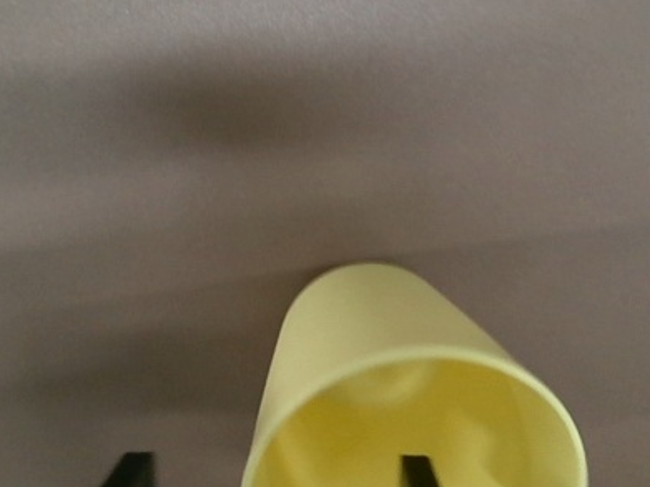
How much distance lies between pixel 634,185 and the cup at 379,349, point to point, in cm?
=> I'd say 12.4 centimeters.
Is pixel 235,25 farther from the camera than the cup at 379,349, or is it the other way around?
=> Pixel 235,25 is further.
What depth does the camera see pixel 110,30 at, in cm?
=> That's 18.2 centimeters.
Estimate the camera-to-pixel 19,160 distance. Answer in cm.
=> I'd estimate 19.2 centimeters.
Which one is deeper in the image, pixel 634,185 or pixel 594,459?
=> That would be pixel 594,459.
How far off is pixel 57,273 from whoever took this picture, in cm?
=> Approximately 20.4 centimeters.
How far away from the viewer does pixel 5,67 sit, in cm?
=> 18.3 centimeters.
